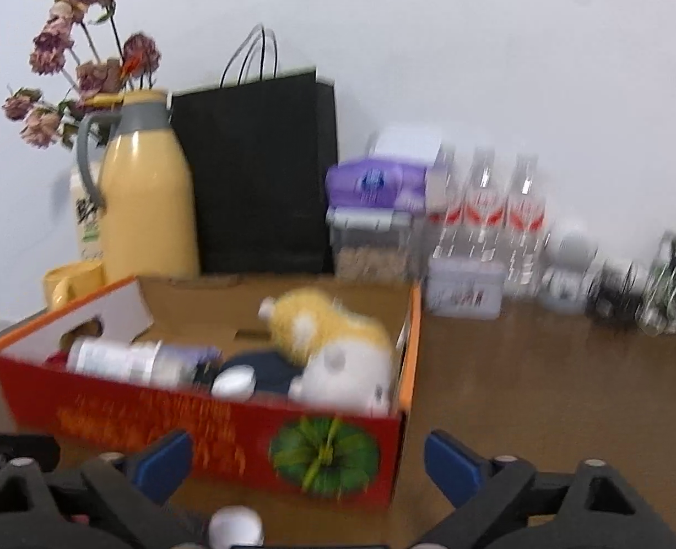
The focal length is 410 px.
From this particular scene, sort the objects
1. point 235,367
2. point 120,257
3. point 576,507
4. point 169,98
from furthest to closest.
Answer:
point 169,98 > point 120,257 > point 235,367 > point 576,507

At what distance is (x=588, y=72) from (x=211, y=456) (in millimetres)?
714

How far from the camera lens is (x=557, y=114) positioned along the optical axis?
0.54 meters

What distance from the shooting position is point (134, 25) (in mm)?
652

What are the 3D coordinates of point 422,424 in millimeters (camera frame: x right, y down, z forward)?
(64, 109, 284)

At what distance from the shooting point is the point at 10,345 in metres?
0.26

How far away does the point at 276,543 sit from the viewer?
17.5 cm

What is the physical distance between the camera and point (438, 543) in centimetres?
5.4

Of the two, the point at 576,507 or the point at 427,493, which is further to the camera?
the point at 427,493

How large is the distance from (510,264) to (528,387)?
27.9cm

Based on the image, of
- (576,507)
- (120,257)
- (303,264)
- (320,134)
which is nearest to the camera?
(576,507)

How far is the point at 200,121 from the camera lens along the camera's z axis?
22.72 inches

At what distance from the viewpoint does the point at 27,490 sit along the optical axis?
0.06 metres

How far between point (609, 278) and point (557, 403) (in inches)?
13.09

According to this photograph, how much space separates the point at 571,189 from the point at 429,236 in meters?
0.25

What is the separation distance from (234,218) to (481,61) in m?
0.46

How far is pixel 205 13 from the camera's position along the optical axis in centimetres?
62.1

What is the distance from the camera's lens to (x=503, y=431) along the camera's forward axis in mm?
272

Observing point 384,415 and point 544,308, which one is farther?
point 544,308

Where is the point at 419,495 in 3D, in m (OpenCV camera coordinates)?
(0.050, 0.127, 0.212)

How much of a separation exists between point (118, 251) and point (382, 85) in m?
0.46

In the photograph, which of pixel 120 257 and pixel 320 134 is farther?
pixel 320 134

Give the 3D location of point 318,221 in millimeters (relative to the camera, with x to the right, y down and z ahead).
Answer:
(-26, -73, 557)
